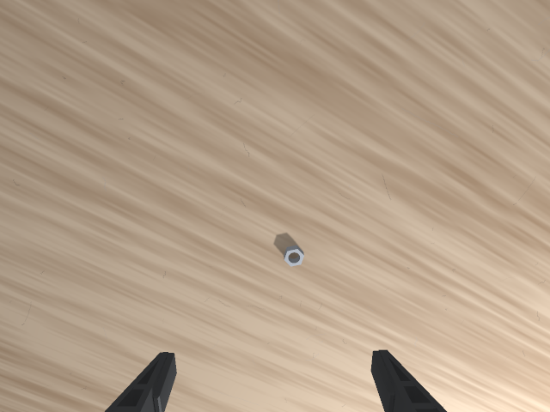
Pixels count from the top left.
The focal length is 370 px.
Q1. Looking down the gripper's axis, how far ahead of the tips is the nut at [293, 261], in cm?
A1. About 13.6 cm

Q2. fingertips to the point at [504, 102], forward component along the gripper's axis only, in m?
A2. About 0.143 m

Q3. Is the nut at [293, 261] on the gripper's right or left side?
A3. Right

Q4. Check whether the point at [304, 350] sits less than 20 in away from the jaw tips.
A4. Yep

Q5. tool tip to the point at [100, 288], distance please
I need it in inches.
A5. About 7.7 in

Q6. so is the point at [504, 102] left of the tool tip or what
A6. Nope

